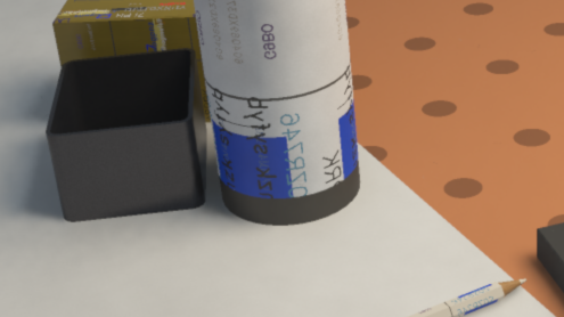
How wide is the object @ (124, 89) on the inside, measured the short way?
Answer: roughly 6 cm
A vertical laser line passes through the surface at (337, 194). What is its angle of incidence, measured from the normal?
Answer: roughly 90 degrees
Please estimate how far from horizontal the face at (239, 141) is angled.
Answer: roughly 90 degrees
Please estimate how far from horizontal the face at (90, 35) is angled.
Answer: roughly 90 degrees
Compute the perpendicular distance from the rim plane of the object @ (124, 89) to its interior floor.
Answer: roughly 4 cm
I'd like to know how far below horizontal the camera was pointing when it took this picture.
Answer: roughly 29 degrees
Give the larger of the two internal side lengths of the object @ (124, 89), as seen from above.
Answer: roughly 8 cm
